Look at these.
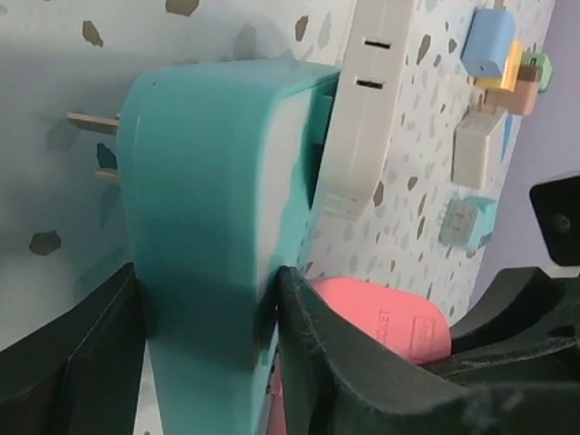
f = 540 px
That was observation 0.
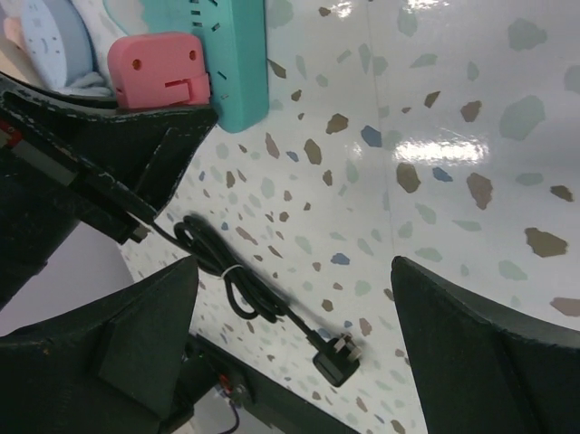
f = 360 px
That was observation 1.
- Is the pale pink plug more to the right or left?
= left
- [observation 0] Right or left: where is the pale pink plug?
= right
